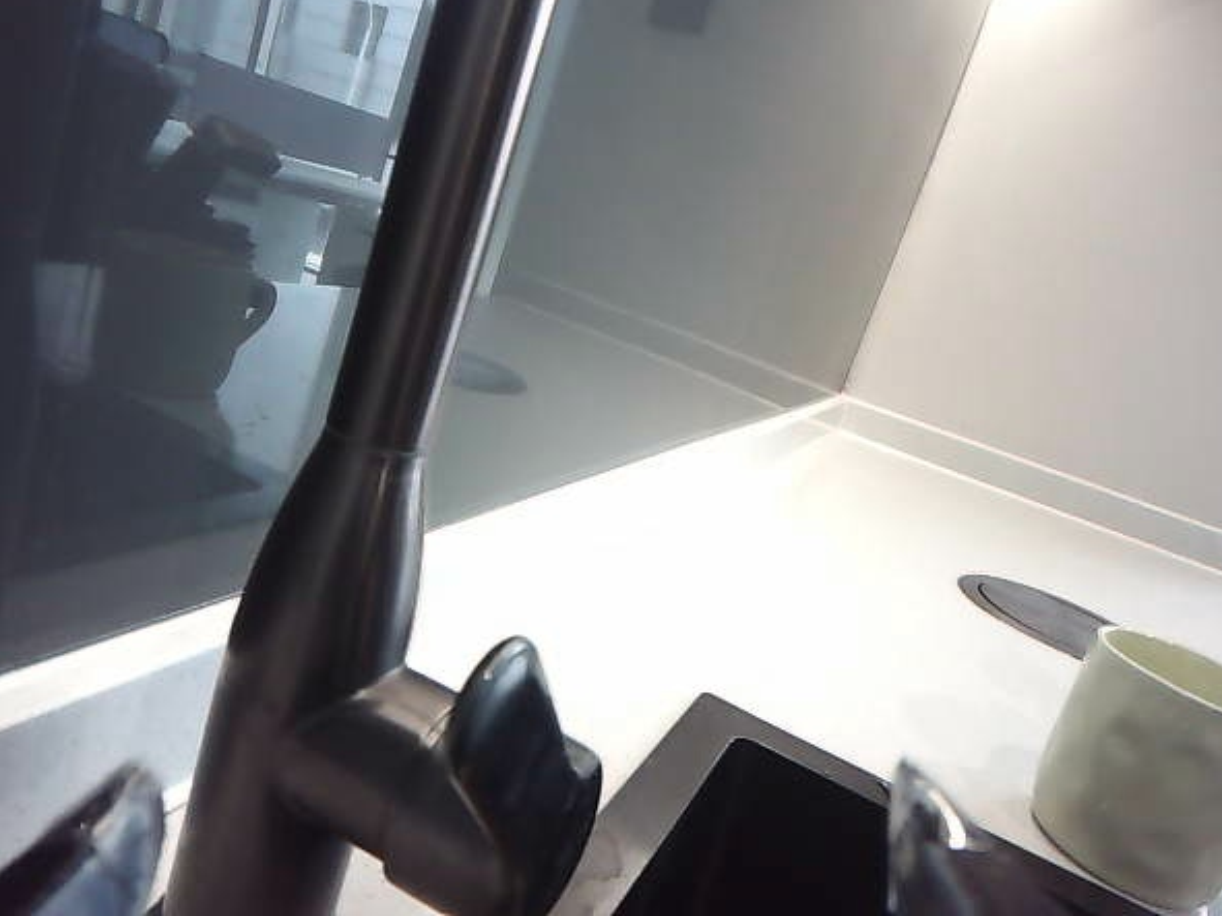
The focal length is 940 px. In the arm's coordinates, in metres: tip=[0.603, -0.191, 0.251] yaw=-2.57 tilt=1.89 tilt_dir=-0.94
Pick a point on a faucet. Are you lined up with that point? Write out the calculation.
Faucet: at (338, 749)
Where the gripper would land if it went straight down: below the image
Error right in the image ≈ -0.039 m
Error up in the image ≈ 0.104 m
Image right, in the arm's axes = (cos(yaw), sin(yaw)) = (cos(-2.57), sin(-2.57)) = (-0.841, -0.541)
Image up, in the arm's axes = (-sin(yaw), cos(yaw)) = (0.541, -0.841)
Move = error right × image right + error up × image up = -0.039 × (-0.841, -0.541) + 0.104 × (0.541, -0.841) = (0.089, -0.066) m
Goal = tip + move = (0.603, -0.191) + (0.089, -0.066) = (0.692, -0.257) m
Length of the move = √(0.089² + (-0.066)²) = 0.111 m
Lined up (within 0.02 m)? 0.111 ≥ 0.02, so no
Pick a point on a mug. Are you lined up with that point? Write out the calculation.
Mug: at (1146, 766)
Where the gripper would land if it went straight down: below the image
Error right in the image ≈ 0.264 m
Error up in the image ≈ 0.280 m
Image right, in the arm's axes = (cos(yaw), sin(yaw)) = (cos(-2.57), sin(-2.57)) = (-0.841, -0.541)
Image up, in the arm's axes = (-sin(yaw), cos(yaw)) = (0.541, -0.841)
Move = error right × image right + error up × image up = 0.264 × (-0.841, -0.541) + 0.280 × (0.541, -0.841) = (-0.071, -0.378) m
Goal = tip + move = (0.603, -0.191) + (-0.071, -0.378) = (0.532, -0.569) m
Length of the move = √((-0.071)² + (-0.378)²) = 0.385 m
Lined up (within 0.02 m)? 0.385 ≥ 0.02, so no
